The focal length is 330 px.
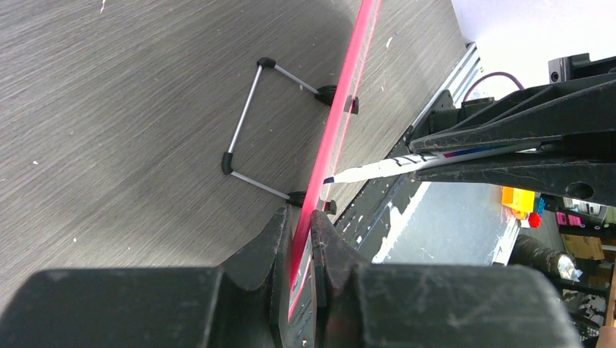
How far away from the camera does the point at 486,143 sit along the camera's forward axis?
0.557 ft

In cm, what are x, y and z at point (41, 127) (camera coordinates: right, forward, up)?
(-22.5, 27.0, 3.9)

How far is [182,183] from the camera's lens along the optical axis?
348mm

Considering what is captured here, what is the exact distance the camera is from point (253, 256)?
0.088 meters

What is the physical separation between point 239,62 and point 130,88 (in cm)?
12.9

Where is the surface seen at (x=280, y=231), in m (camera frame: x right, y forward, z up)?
(-0.009, 0.113, -0.020)

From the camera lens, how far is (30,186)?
0.266 m

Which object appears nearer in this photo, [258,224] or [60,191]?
[60,191]

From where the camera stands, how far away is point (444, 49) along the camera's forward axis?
0.721m

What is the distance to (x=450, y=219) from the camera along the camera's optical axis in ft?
2.391

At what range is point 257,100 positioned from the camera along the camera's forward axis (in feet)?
1.341

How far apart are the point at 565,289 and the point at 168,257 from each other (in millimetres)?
3726

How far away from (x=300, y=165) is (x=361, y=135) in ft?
0.451

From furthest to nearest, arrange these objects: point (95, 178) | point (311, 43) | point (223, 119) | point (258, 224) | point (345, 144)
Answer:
point (345, 144) → point (311, 43) → point (258, 224) → point (223, 119) → point (95, 178)

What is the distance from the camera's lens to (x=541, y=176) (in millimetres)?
155

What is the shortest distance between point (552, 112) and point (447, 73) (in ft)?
2.131

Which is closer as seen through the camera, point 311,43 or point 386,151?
point 311,43

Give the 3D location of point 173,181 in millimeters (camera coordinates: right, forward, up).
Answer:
(-141, 342, -8)

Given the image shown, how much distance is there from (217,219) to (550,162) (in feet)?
1.034

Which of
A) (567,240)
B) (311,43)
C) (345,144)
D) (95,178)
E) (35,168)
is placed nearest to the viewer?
(35,168)

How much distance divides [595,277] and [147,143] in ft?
17.076

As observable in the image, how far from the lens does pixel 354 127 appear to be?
0.527 meters

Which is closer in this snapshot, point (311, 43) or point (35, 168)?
point (35, 168)
